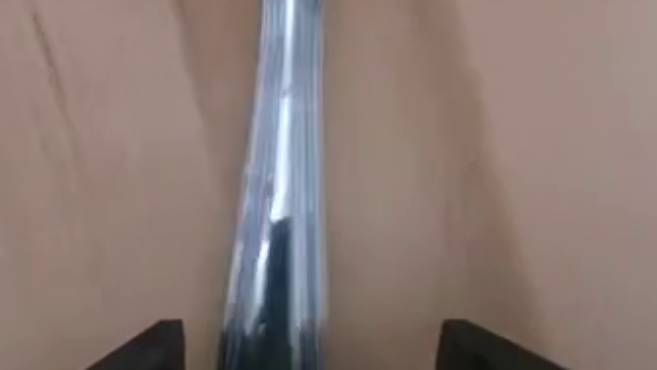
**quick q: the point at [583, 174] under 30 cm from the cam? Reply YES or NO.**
YES

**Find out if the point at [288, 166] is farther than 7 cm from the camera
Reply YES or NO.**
YES

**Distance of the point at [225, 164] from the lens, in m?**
0.119 m

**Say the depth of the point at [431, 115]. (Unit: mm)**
124 mm

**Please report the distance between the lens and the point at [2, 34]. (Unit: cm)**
12.1 cm

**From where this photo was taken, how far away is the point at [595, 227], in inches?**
4.8 in

